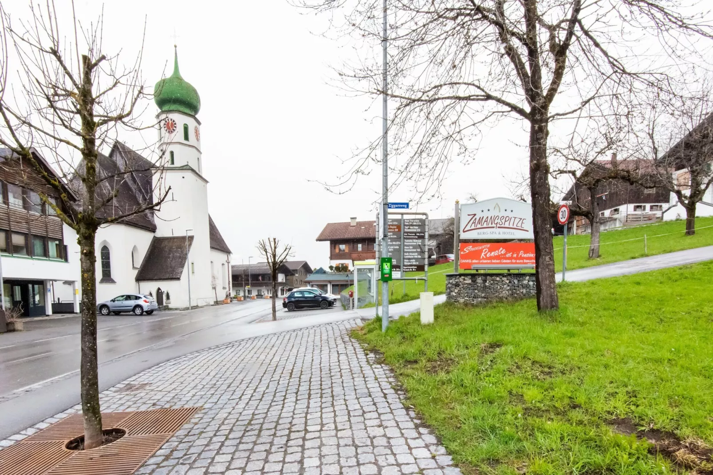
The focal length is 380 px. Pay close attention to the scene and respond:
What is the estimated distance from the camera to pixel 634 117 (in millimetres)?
6859

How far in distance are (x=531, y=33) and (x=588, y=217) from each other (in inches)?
748

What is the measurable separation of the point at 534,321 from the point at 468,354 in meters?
2.15

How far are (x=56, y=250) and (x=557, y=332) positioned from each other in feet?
116

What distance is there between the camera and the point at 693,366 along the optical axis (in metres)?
4.43

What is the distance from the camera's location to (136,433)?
4.72 metres

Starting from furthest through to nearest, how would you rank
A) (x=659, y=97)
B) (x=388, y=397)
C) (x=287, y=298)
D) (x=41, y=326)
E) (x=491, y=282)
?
(x=287, y=298)
(x=41, y=326)
(x=491, y=282)
(x=659, y=97)
(x=388, y=397)

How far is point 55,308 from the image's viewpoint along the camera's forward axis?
30.7m

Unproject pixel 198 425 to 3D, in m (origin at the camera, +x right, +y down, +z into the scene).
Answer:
(-2.01, 2.40, 4.78)

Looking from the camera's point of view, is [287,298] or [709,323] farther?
[287,298]

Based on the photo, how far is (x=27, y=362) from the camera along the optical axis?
33.4ft

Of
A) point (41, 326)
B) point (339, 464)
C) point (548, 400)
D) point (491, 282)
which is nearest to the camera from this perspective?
point (339, 464)

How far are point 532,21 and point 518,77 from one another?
1.06m

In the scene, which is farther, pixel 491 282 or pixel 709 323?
pixel 491 282

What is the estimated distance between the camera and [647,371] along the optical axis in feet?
14.7

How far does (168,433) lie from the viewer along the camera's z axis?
4.63m

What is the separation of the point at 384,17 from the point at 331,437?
685 centimetres

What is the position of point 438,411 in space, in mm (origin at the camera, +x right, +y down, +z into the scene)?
(956, 2018, 4367)

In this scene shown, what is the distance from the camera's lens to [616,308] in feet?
24.7

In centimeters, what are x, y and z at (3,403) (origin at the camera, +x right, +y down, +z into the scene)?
(-611, 287, 651)

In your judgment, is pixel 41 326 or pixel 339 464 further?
pixel 41 326

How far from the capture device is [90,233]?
4.51 m

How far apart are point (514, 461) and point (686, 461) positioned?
1.27m
